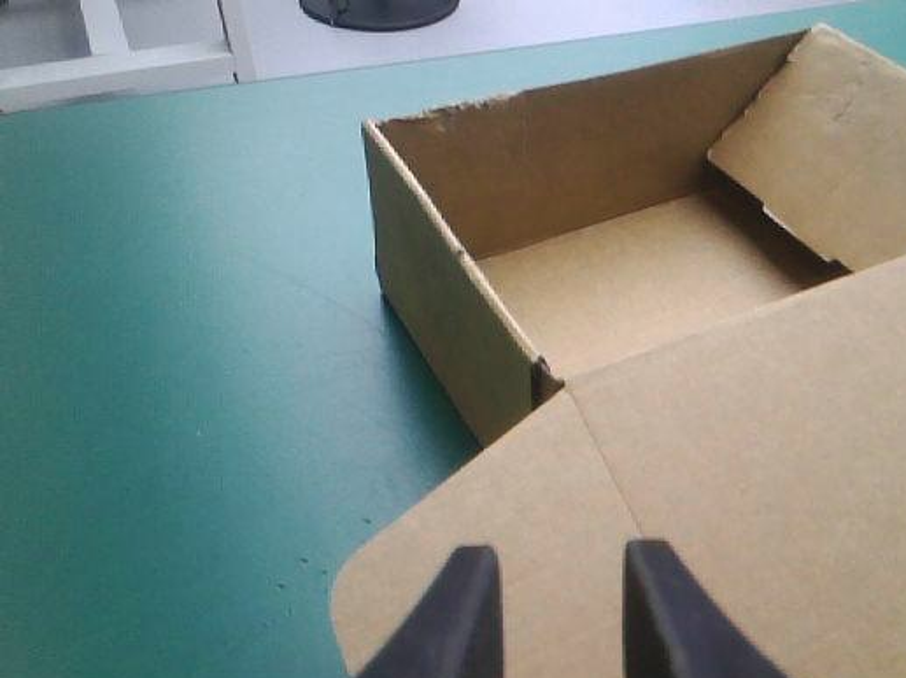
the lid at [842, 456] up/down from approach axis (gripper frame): 1.8in down
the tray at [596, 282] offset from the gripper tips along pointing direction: 14.8in
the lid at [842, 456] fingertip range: 6.7in
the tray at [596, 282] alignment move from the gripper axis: 1.0in to the right and 2.0in down
